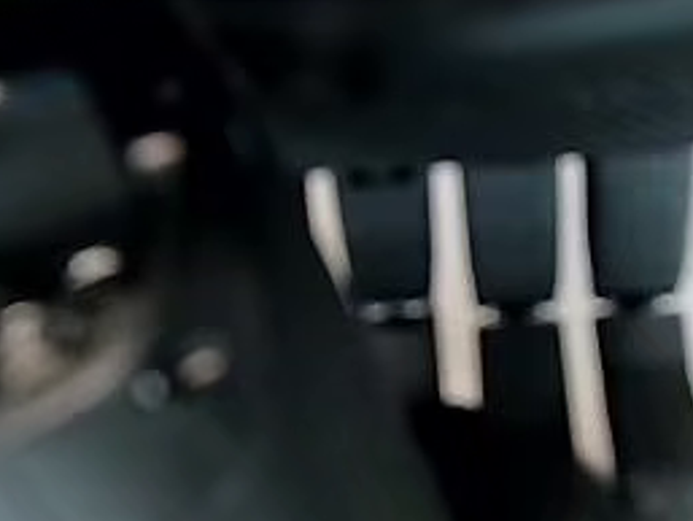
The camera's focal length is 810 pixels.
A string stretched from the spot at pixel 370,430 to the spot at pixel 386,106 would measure 3.0cm.
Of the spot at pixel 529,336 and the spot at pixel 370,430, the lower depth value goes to the spot at pixel 370,430.
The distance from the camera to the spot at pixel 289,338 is 6.6cm.
